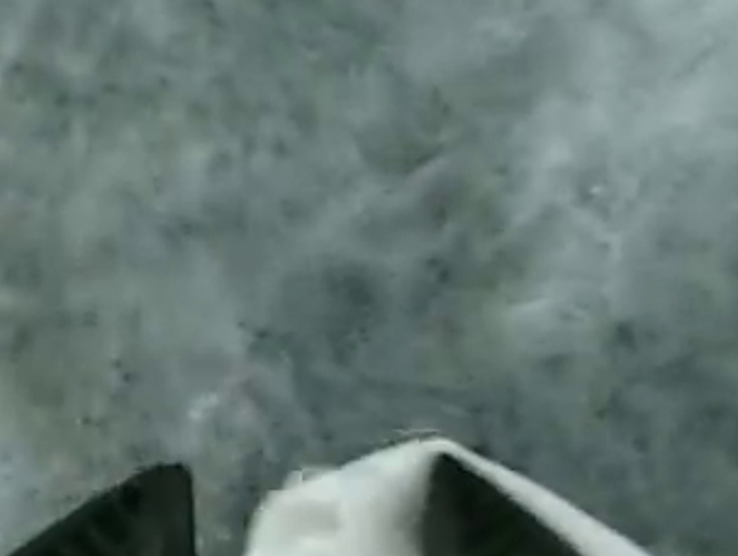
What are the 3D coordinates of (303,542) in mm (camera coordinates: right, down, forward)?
(-7, 30, 124)

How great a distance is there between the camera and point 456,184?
121 millimetres

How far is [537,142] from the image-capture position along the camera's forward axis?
4.73 inches

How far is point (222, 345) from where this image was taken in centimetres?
12.3

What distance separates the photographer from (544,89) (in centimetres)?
11.9

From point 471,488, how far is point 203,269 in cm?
3.9

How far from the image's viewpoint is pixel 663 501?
0.13 metres

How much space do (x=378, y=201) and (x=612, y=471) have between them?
4.3 centimetres

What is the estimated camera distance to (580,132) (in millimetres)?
120

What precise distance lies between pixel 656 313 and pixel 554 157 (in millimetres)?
22

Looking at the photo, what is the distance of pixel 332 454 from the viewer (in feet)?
0.42

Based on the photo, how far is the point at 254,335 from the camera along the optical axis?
0.405 feet

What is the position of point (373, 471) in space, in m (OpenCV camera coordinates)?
(0.001, 0.022, 0.127)

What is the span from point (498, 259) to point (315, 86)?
2.8 cm

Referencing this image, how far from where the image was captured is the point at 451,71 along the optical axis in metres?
0.12

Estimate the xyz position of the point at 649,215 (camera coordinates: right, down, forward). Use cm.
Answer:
(3.0, -0.7, 12.4)

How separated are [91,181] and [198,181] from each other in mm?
12

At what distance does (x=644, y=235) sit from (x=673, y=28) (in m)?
0.02
